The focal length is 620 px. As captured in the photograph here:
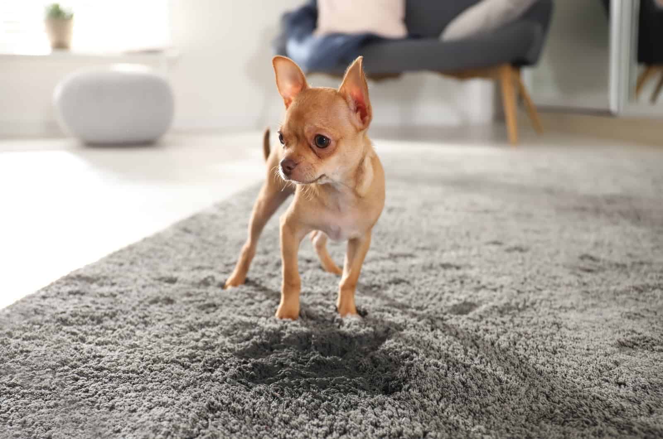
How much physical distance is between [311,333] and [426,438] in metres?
0.35

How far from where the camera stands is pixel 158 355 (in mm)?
961

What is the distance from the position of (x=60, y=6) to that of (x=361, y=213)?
4.32 metres

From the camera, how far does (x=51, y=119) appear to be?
4824 millimetres

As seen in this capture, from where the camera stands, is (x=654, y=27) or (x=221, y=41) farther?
(x=221, y=41)

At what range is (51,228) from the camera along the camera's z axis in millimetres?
1831

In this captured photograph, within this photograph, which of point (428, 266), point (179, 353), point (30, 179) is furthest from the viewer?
point (30, 179)

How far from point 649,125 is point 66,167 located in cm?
327

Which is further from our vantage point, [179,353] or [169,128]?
[169,128]

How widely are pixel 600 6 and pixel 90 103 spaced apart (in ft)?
10.7

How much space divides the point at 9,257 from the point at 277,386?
3.21 ft

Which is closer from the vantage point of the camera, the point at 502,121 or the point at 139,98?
the point at 139,98

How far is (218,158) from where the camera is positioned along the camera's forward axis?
10.8ft

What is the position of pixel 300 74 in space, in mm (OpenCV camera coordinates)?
(-51, -234, 996)

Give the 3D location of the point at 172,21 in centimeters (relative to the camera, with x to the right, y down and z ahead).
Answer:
(-127, -158, 489)

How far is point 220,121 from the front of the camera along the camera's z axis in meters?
5.13

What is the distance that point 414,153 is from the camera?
3.32m

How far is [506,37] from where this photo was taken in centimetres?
328

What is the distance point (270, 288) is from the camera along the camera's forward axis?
130cm

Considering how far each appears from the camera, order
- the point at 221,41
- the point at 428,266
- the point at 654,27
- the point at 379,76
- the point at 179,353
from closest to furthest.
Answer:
the point at 179,353 < the point at 428,266 < the point at 654,27 < the point at 379,76 < the point at 221,41

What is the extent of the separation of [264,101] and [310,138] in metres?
4.33

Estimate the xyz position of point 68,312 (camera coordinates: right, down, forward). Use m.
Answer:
(-0.48, 0.17, 1.11)

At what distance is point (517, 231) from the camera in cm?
173
